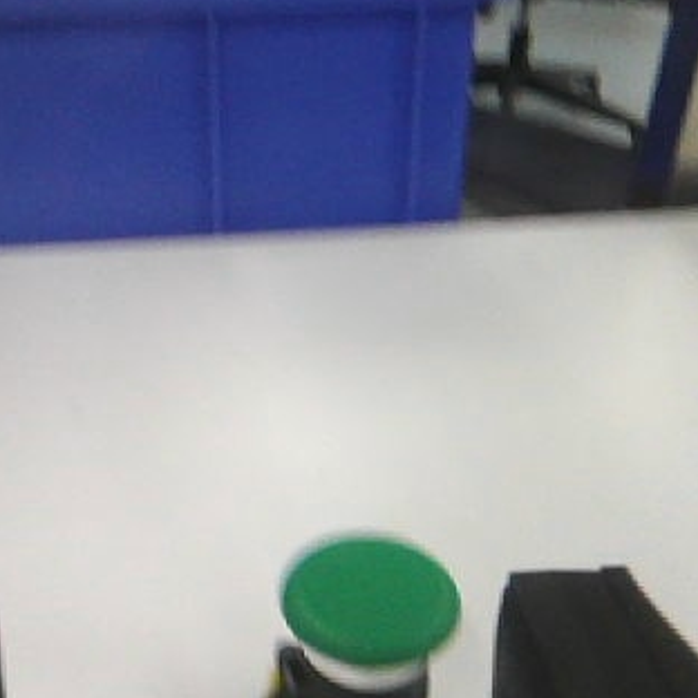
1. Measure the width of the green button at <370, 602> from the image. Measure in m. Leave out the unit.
0.036
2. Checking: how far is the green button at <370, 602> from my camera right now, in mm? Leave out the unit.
219
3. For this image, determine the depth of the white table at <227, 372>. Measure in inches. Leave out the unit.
17.0
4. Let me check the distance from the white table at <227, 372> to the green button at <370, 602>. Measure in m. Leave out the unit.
0.220
